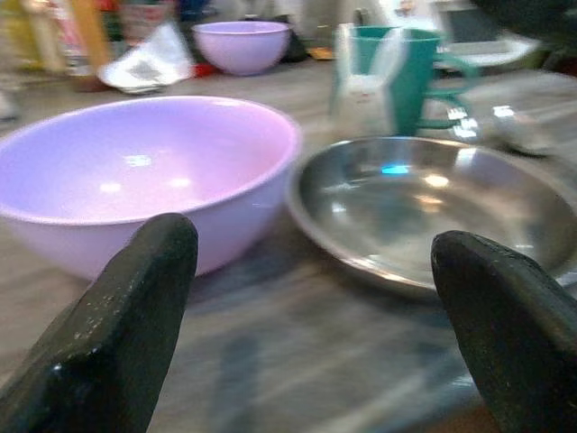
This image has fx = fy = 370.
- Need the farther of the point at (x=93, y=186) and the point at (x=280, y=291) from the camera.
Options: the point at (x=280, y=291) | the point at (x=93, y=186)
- the point at (x=93, y=186)
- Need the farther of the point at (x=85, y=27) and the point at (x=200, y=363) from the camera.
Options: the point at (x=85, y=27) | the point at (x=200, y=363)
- the point at (x=85, y=27)
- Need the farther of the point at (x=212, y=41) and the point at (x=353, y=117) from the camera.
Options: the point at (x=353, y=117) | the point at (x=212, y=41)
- the point at (x=212, y=41)
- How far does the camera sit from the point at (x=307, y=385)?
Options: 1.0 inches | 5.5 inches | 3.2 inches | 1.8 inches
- 5.5 inches
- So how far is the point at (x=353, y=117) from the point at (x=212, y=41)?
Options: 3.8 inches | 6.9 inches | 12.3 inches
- 12.3 inches
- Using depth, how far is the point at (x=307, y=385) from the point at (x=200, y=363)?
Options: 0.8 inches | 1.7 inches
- 1.7 inches
